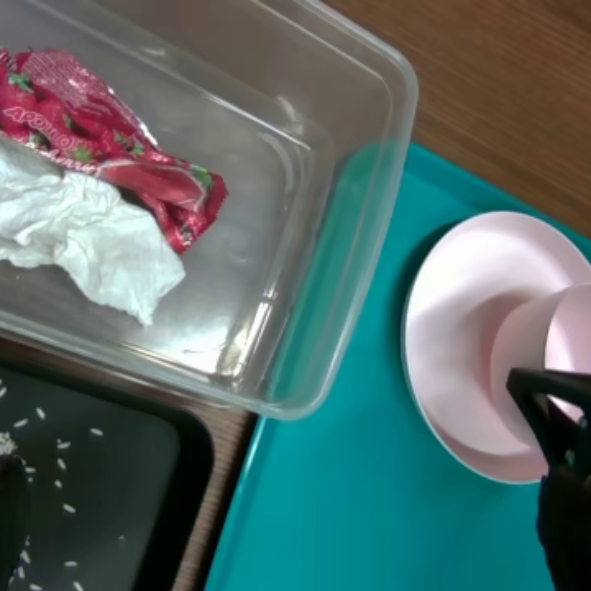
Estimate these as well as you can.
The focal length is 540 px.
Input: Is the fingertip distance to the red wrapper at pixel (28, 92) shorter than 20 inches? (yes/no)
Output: Yes.
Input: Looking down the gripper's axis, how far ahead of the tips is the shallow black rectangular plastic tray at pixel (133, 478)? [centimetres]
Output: 15 centimetres.
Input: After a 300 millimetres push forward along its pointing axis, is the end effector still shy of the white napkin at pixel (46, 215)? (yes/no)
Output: No.
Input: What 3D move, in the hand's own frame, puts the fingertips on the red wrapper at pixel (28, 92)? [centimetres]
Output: Left 12 centimetres, then up 5 centimetres, then forward 20 centimetres.
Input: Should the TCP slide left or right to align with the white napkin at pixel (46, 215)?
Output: Left.
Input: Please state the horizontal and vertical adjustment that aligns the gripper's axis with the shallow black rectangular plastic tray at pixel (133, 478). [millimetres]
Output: Left 83 millimetres, then down 145 millimetres.
